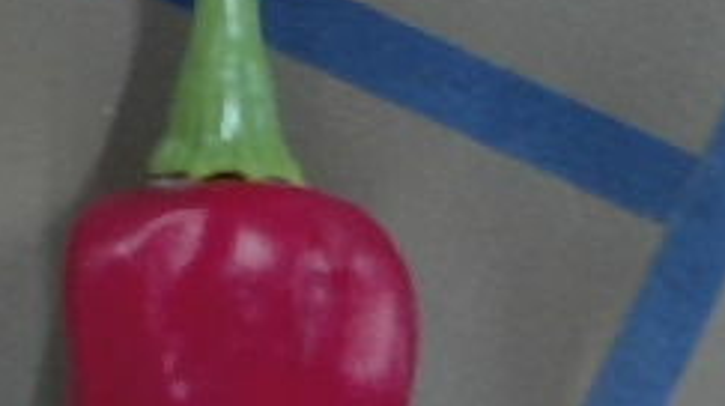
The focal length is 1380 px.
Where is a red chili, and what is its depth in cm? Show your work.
Position in the image: (237, 303)
Endpoints: (68, 255), (408, 272)
Size in the image = √((408 − 68)² + (272 − 255)²) = 340 px
True size ≈ 3.9 cm
Distance = focal length × true size ÷ size in the image = 1380 × 3.9 ÷ 340 = 15.8 cm
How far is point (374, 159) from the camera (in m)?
0.179
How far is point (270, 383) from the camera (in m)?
0.151
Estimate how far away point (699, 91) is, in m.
0.176
